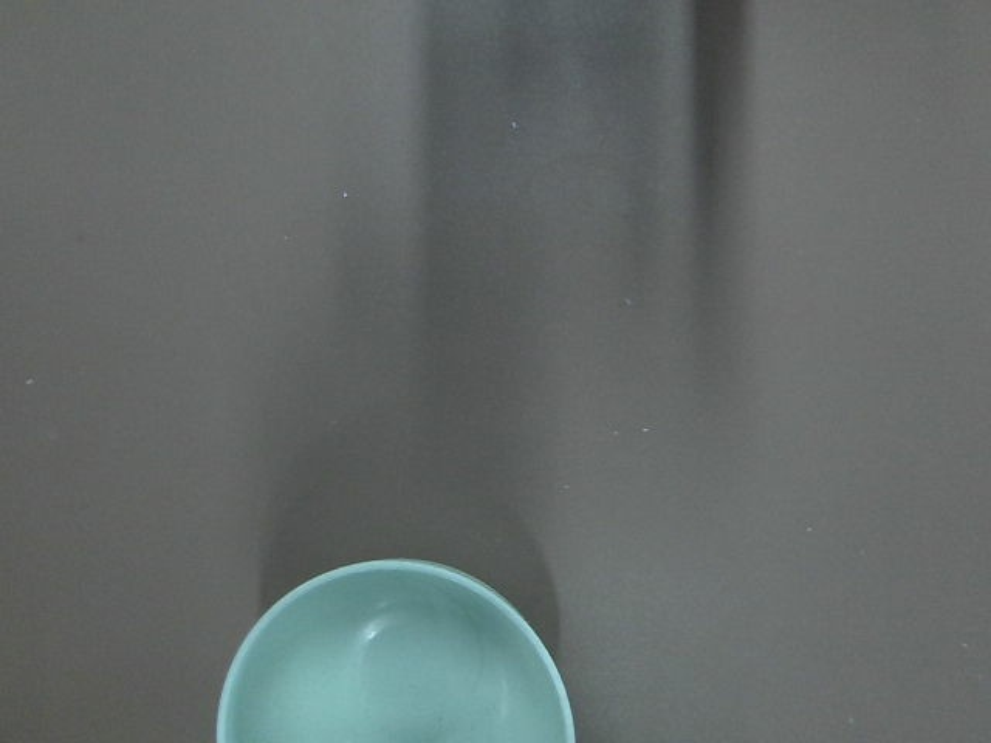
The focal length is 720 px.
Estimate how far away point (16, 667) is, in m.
0.330
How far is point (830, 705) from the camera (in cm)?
31.0
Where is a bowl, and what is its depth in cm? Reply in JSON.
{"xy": [387, 650], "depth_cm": 31.6}
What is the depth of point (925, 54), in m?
0.312
